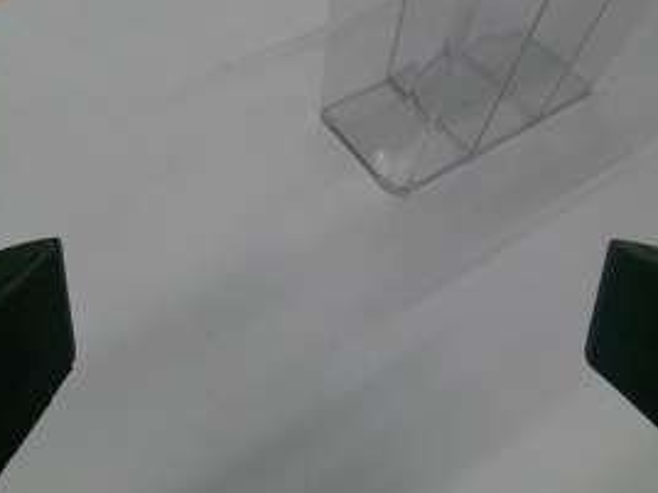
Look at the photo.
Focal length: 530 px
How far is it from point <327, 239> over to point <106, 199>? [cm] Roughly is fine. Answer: 9
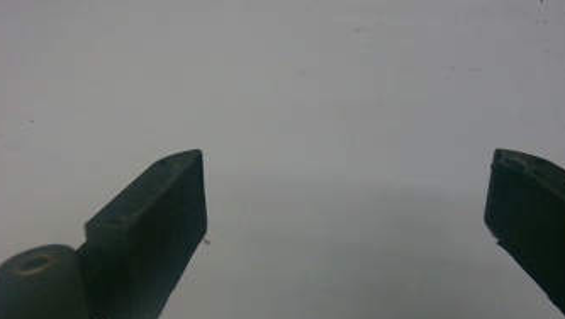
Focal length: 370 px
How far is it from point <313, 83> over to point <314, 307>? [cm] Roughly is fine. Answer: 12
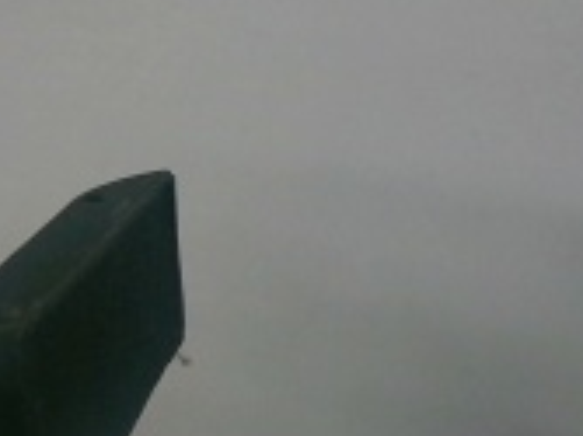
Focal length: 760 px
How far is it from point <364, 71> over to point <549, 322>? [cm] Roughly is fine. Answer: 8
